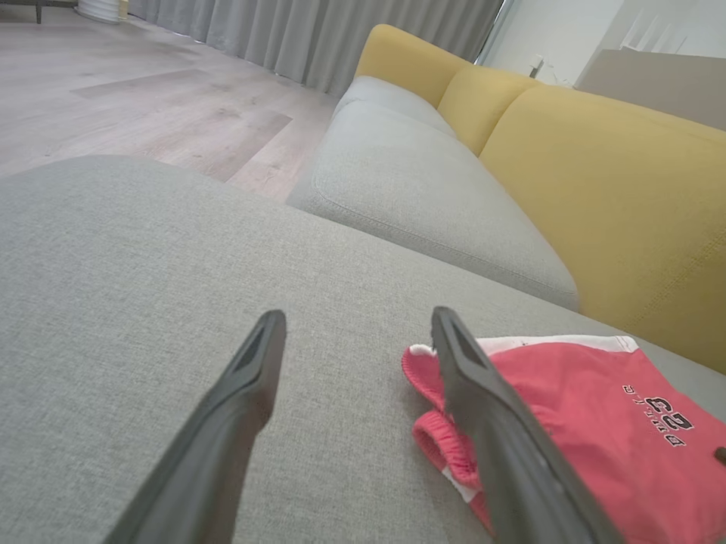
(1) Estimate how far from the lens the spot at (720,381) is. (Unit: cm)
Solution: Maybe 49.2 cm.
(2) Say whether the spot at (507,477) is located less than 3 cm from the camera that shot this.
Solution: No
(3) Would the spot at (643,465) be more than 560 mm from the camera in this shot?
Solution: No
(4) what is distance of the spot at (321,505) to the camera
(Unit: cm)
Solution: The depth is 16.7 cm.
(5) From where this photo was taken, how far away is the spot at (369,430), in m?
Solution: Looks like 0.207 m.
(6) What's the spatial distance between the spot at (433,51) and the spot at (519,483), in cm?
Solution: Close to 299.3 cm.
